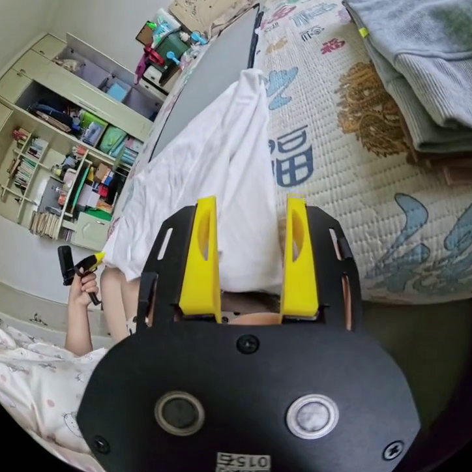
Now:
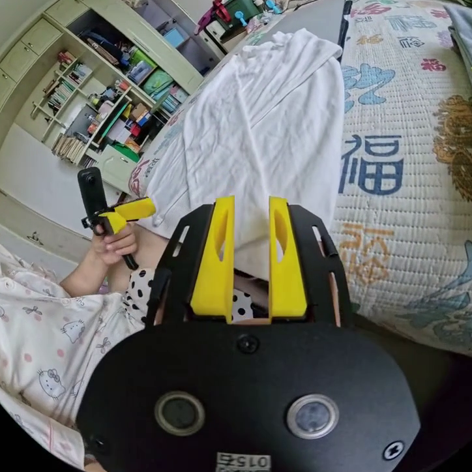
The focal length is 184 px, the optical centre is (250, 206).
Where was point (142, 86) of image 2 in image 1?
[98, 146]
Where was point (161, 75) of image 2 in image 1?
[113, 131]
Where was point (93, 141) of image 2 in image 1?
[66, 211]
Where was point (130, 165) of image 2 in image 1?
[107, 226]
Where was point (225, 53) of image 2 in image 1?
[166, 94]
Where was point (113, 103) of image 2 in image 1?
[76, 170]
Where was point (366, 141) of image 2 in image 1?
[278, 142]
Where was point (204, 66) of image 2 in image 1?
[152, 112]
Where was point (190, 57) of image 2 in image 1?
[136, 107]
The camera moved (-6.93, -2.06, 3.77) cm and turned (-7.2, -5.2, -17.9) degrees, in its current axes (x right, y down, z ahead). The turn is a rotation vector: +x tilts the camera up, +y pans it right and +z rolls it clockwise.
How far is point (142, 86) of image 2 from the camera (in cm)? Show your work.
Same point in image 1: (98, 146)
Lens distortion: too large to triangulate
Estimated depth ~ 249.8 cm
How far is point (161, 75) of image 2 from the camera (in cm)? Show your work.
Same point in image 1: (113, 131)
Lens distortion: too large to triangulate
Estimated depth ~ 258.8 cm
